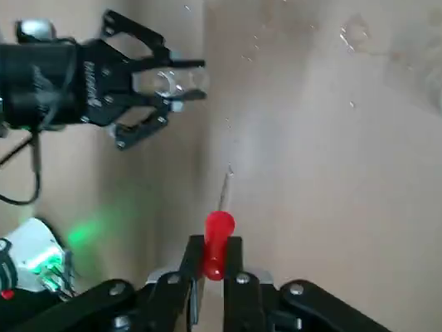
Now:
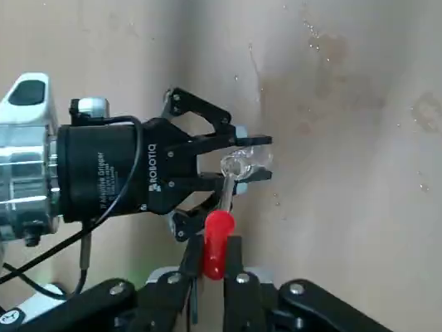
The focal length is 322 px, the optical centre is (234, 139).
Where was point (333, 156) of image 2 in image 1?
[275, 79]
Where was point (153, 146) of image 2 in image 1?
[91, 65]
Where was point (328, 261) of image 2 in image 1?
[273, 175]
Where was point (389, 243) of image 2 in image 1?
[322, 155]
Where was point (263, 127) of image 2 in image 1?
[212, 54]
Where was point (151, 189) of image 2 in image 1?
[90, 103]
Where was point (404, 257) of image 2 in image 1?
[334, 167]
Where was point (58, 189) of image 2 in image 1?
[0, 99]
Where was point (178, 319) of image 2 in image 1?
on the gripper
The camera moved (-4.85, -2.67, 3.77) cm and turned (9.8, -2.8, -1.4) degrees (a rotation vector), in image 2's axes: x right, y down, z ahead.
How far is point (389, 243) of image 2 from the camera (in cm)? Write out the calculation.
Same point in image 1: (322, 155)
Lens distortion: small
Corrected for the turn = (322, 155) rotated by (-9.8, 2.8, 1.4) degrees = (340, 214)
Parallax in x = 340 − 389 = -49 px
Pixels from centre = 340 − 234 = 106 px
Depth = (focal length × move right − pixels from centre × move ahead) / parallax = (322 × (-4.85) − 106 × 3.77) / (-49) = (-1561.7 − 399.62) / (-49) = -1961.32 / (-49) = 40.0 cm
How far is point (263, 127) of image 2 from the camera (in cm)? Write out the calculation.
Same point in image 1: (212, 54)
Lens distortion: small
Corrected for the turn = (212, 54) rotated by (-9.8, 2.8, 1.4) degrees = (230, 111)
Parallax in x = 230 − 263 = -33 px
Pixels from centre = 230 − 234 = -4 px
Depth = (focal length × move right − pixels from centre × move ahead) / parallax = (322 × (-4.85) − (-4) × 3.77) / (-33) = (-1561.7 − (-15.08)) / (-33) = -1546.62 / (-33) = 46.9 cm
